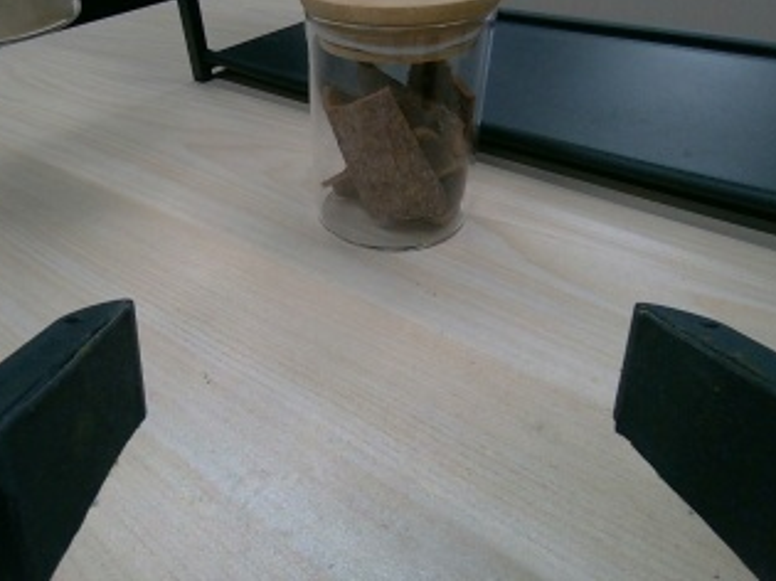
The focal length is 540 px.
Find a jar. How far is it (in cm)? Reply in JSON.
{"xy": [397, 40], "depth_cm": 16.2}
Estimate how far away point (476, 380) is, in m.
0.160
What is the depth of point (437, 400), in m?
0.154
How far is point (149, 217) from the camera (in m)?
0.235
